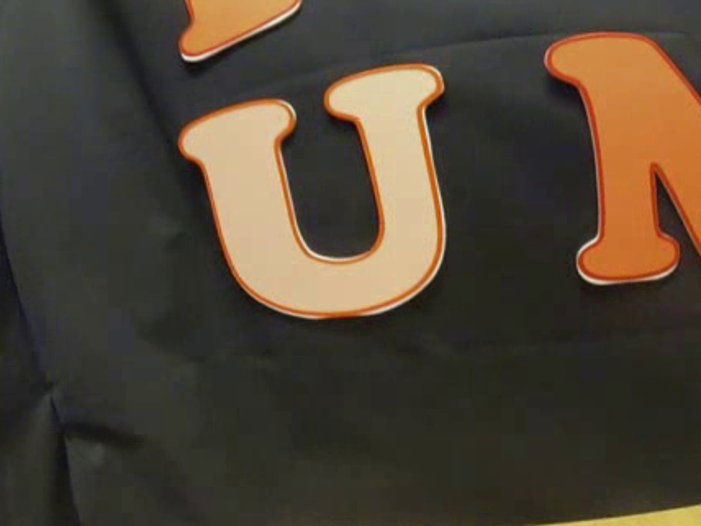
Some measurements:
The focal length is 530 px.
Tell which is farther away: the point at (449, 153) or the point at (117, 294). The point at (117, 294)
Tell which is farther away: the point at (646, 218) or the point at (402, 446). The point at (402, 446)
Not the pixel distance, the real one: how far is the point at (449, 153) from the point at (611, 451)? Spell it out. Forty-two centimetres
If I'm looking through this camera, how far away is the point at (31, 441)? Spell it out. Fifty-nine centimetres
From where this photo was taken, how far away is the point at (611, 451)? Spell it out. Fifty-two centimetres
